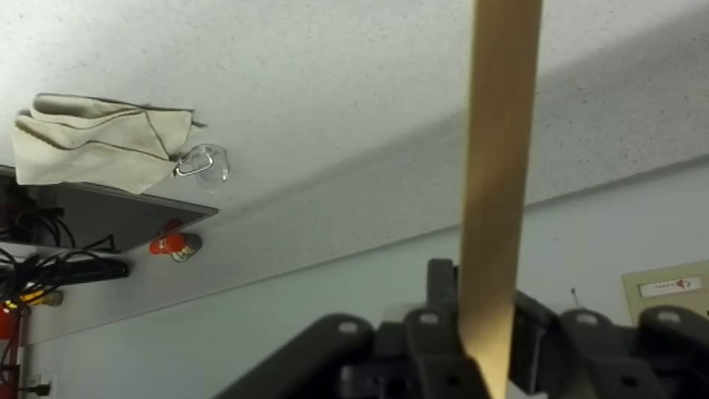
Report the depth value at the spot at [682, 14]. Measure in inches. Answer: About 16.5 in
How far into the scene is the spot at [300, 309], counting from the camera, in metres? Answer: About 0.679 m
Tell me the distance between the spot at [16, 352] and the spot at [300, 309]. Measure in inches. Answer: About 34.3 in
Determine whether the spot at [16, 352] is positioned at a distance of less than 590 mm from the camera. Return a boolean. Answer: False
